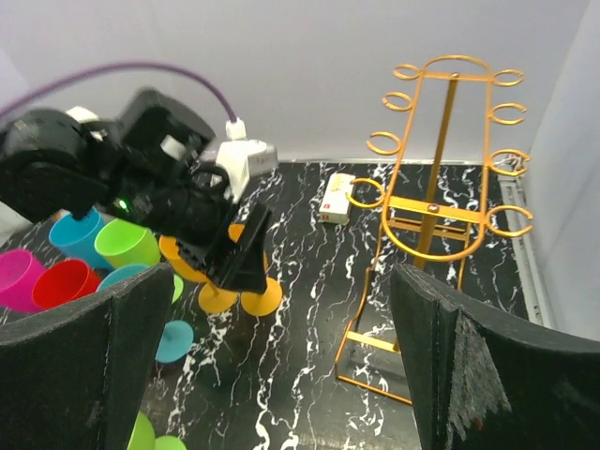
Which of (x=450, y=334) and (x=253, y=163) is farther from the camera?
(x=253, y=163)

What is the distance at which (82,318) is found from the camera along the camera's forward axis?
0.283 feet

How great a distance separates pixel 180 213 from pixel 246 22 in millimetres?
540

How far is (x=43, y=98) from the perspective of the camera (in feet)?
3.141

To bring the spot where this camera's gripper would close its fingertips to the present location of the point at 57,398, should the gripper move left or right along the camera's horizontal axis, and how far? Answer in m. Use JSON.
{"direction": "left", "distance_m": 0.042}

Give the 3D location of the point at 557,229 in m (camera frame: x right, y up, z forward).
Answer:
(0.418, -0.001, 0.595)

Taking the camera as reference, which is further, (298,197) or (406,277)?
(298,197)

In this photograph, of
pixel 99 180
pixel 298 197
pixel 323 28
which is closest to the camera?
pixel 99 180

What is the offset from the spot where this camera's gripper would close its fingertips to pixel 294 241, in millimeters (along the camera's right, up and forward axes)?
(-3, -9, 588)

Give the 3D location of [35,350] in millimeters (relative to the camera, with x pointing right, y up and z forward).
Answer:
(-50, -23, 68)

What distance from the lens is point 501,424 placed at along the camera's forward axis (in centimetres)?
7.3

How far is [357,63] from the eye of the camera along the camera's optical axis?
0.738 m

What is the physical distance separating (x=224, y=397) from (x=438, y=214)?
0.428 m

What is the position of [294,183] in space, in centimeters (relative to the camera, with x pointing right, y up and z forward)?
(-1.3, 10.4, 85.4)

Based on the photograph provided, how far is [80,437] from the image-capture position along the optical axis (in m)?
0.083

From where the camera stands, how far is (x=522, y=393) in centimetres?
6.5

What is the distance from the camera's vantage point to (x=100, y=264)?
0.652 m

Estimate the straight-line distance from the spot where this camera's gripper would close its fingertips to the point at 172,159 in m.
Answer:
0.209

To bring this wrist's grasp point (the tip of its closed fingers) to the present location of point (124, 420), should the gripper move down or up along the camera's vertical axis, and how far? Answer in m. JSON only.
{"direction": "down", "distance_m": 0.038}

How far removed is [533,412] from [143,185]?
1.061 ft

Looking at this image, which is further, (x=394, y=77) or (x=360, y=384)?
(x=394, y=77)

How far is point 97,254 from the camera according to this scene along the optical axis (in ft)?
2.038

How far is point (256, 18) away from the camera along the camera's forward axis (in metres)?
0.712

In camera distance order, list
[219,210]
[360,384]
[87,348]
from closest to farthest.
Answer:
[87,348], [219,210], [360,384]

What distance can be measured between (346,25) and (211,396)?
0.687 metres

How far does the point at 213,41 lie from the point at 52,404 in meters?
0.821

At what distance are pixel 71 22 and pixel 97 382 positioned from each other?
96.1 centimetres
